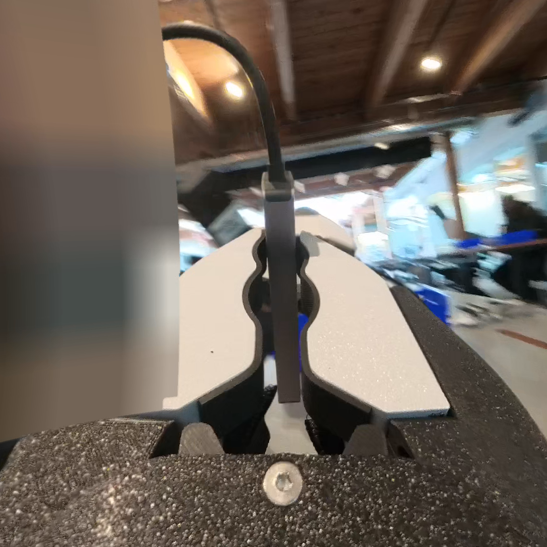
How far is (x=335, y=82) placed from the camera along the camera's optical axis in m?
4.41

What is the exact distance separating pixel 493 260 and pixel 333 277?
3.98 m

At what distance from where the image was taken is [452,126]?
4757mm

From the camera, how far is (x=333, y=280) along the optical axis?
96 millimetres

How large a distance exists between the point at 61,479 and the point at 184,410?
20 mm

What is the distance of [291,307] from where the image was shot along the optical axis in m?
0.12

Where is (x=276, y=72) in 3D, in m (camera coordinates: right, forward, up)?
(0.051, 4.020, 2.578)

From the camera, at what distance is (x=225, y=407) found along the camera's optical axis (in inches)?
2.71

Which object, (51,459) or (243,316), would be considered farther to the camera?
(243,316)

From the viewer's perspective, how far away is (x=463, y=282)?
4.00m

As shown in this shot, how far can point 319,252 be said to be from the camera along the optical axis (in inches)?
4.31

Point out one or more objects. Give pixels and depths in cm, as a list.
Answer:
- grey hub (284, 292): 12.3 cm

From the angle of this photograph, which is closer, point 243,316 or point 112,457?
point 112,457

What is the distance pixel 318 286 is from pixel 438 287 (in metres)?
5.31

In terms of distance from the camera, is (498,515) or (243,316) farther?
(243,316)

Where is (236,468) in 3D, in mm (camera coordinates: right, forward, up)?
(-5, 52, -30)

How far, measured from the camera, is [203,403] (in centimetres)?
6.5

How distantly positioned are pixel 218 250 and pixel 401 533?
87 mm
